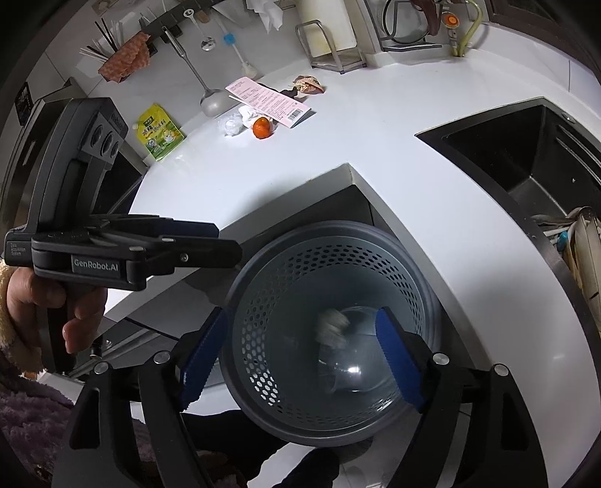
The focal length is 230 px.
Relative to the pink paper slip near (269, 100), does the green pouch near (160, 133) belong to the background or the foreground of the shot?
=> the background
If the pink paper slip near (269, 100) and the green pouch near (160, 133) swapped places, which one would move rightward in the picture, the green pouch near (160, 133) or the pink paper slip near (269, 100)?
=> the green pouch
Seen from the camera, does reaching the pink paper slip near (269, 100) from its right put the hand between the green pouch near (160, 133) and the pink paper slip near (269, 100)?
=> no
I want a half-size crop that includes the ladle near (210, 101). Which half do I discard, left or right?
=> right
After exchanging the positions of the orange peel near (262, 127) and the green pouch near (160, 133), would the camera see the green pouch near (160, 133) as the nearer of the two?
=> yes
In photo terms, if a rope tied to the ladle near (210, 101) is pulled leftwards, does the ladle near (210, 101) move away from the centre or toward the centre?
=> away from the centre
